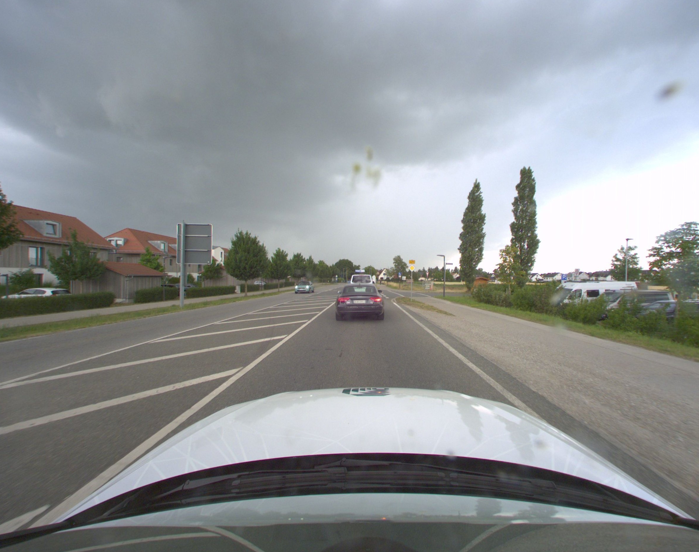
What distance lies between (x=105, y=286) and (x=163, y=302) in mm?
4960

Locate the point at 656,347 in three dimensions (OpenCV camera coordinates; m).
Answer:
(7.62, 1.75, 6.72)

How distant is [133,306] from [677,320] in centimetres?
3086

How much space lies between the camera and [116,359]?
5833 mm

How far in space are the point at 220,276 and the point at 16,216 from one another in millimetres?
35493

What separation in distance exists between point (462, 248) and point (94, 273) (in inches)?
1559

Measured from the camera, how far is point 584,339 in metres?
7.91

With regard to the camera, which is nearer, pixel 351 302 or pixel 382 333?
pixel 382 333

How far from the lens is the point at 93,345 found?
23.7 ft

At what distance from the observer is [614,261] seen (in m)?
37.6

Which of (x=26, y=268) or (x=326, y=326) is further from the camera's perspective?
(x=26, y=268)

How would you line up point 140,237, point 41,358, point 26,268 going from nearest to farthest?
1. point 41,358
2. point 26,268
3. point 140,237

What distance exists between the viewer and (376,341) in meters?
7.06

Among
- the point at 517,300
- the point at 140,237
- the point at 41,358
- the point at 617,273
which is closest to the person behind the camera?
the point at 41,358

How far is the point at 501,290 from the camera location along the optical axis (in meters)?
23.4

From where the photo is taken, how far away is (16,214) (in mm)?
10822

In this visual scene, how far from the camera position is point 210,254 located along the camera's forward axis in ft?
67.4

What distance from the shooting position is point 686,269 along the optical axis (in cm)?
1029

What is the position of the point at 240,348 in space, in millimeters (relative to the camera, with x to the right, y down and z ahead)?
(-2481, 1639, 6631)

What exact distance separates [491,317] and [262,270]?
26505 millimetres

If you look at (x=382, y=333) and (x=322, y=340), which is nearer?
(x=322, y=340)

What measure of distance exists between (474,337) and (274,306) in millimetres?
12622

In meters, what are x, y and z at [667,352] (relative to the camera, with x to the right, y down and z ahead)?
(7.50, 1.79, 6.39)
